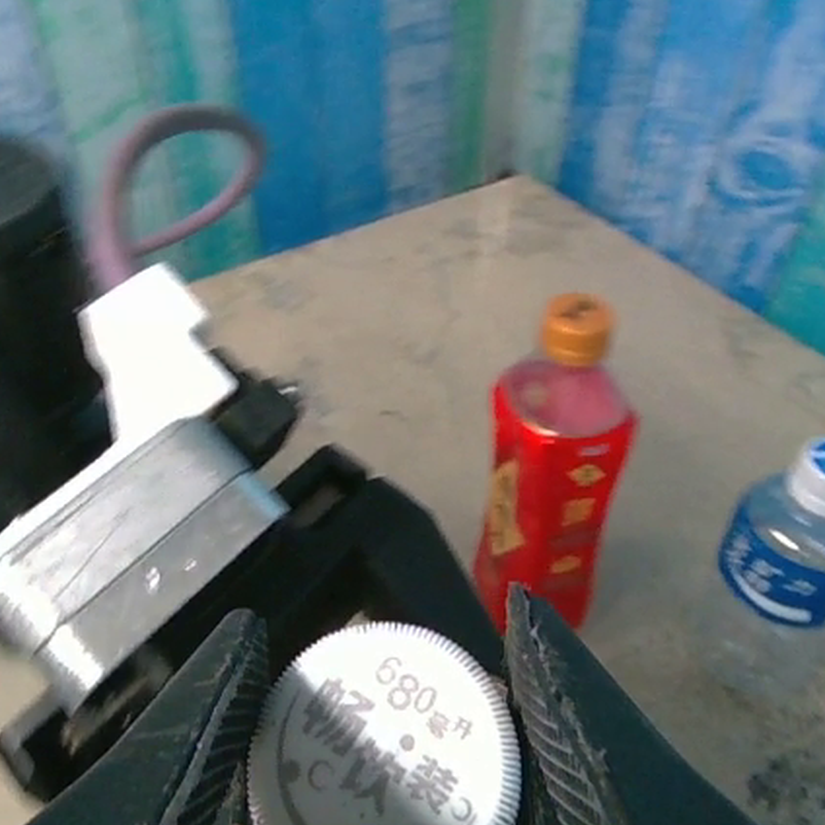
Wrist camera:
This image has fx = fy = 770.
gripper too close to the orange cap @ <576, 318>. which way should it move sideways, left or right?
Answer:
left
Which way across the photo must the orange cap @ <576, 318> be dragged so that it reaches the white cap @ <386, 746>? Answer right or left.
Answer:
left
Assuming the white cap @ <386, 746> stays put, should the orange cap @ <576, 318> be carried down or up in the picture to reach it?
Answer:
down
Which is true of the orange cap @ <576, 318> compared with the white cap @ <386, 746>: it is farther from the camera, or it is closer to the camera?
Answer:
farther
